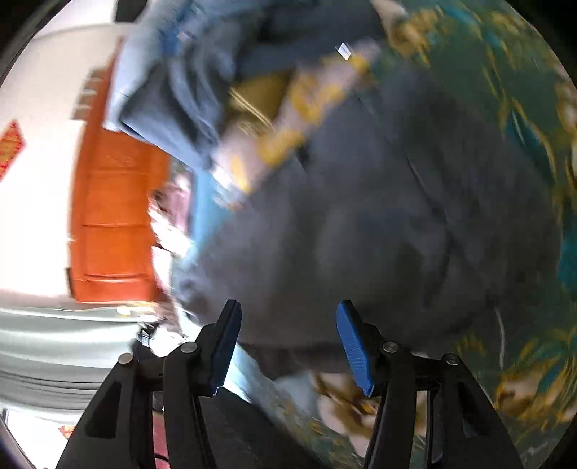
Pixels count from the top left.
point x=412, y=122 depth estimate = 4.5 inches.
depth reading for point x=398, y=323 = 5.0 inches.
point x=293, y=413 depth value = 8.4 inches.
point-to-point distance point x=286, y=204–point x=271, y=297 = 3.9 inches.
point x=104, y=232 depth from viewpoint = 32.5 inches.
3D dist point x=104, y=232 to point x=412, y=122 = 48.2 inches.
